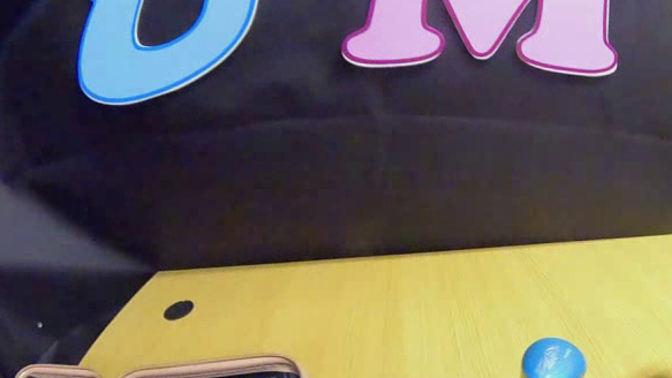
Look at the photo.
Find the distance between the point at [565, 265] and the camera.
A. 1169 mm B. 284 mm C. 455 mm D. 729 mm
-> C.
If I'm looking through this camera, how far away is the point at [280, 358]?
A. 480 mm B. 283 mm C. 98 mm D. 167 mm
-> B.
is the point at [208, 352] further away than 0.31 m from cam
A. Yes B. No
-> A.
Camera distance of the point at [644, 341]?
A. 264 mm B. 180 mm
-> A.
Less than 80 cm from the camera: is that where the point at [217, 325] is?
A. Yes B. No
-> A.
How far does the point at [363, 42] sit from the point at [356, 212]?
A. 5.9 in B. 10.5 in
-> B.
